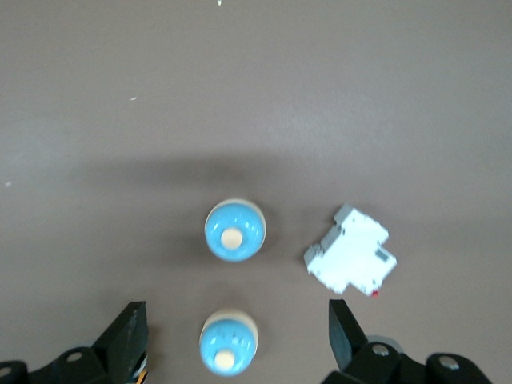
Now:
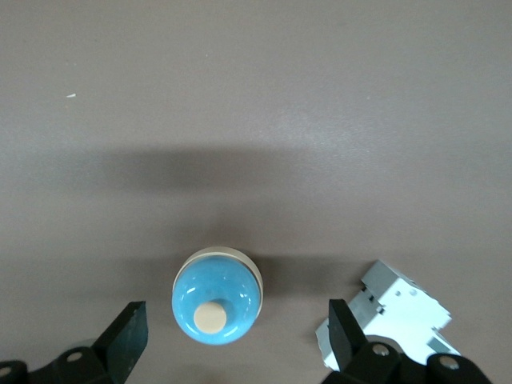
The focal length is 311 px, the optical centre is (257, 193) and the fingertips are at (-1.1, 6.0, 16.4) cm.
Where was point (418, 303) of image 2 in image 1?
[366, 225]
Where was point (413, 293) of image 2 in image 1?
[363, 219]
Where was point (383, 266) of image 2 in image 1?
[348, 207]
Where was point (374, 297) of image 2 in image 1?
[340, 226]
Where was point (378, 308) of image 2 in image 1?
[341, 231]
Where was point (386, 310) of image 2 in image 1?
[346, 231]
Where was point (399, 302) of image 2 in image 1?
[354, 225]
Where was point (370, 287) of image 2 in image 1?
[338, 221]
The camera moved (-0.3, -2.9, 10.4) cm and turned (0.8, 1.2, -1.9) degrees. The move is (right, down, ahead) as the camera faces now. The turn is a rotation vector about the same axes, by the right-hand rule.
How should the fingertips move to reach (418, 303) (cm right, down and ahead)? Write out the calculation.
Same point in image 1: (366, 225)
Lens distortion: small
Without the rotation = (366, 225) rotated by (-0.8, -1.2, 1.9) degrees = (358, 233)
Disparity in y = 233 - 303 = -70 px
Pixels from centre = 233 - 193 = 40 px
Depth = (focal length × move down - pixels from centre × move ahead) / disparity = (311 × (-2.9) - 40 × 10.4) / (-70) = (-901.9 - 416) / (-70) = -1317.9 / (-70) = 18.8 cm
Right of the camera ≈ 9.8 cm
Down from the camera ≈ 6.8 cm
Offset = (right, down, depth) - fingertips = (9.8, 6.8, 18.8) - (-1.1, 6.0, 16.4) = (10.9, 0.8, 2.4) cm
Between the fingers? no
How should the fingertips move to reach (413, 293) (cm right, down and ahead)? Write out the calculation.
Same point in image 1: (363, 219)
Lens distortion: small
Without the rotation = (363, 219) rotated by (-0.8, -1.2, 1.9) degrees = (355, 227)
Disparity in y = 227 - 293 = -66 px
Pixels from centre = 227 - 193 = 34 px
Depth = (focal length × move down - pixels from centre × move ahead) / disparity = (311 × (-2.9) - 34 × 10.4) / (-66) = (-901.9 - 353.6) / (-66) = -1255.5 / (-66) = 19.0 cm
Right of the camera = (x - centre x) × depth / focal length = (413 - 257) × 19.0 / 311 = 9.5 cm
Down from the camera = (y - centre y) × depth / focal length = (293 - 193) × 19.0 / 311 = 6.1 cm
Offset = (right, down, depth) - fingertips = (9.5, 6.1, 19.0) - (-1.1, 6.0, 16.4) = (10.6, 0.1, 2.6) cm
Between the fingers? no
